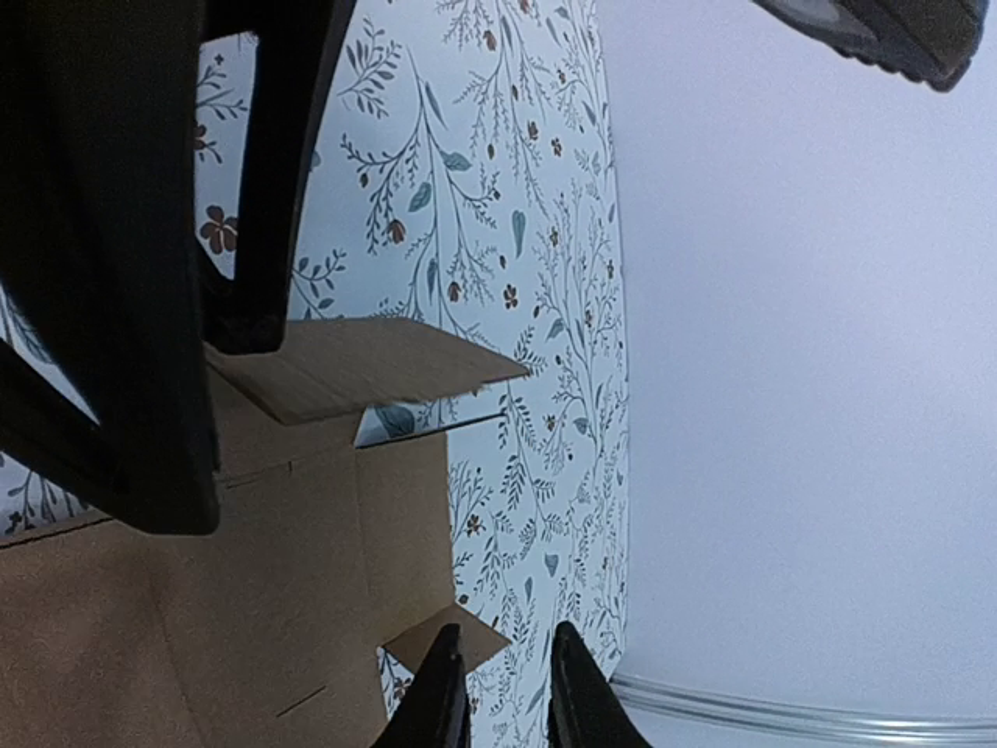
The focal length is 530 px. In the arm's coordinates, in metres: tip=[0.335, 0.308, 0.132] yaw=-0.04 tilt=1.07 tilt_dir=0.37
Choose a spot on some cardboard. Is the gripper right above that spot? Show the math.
Cardboard: pixel (237, 638)
Going straight down, the gripper lands at: (193, 518)
Error right in the image: about 0.008 m
Error up in the image: about -0.052 m
Image right, in the arm's axes = (cos(yaw), sin(yaw)) = (cos(-0.04), sin(-0.04)) = (0.999, -0.040)
Image up, in the arm's axes = (-sin(yaw), cos(yaw)) = (0.040, 0.999)
Move = error right * image right + error up * image up = 0.008 * (0.999, -0.040) + (-0.052) * (0.040, 0.999) = (0.006, -0.052) m
Goal = tip + move = (0.335, 0.308) + (0.006, -0.052) = (0.341, 0.256) m
Distance to move = sqrt(0.006^2 + (-0.052)^2) = 0.052 m
Lined up (within 0.02 m)? 0.052 >= 0.02, so no
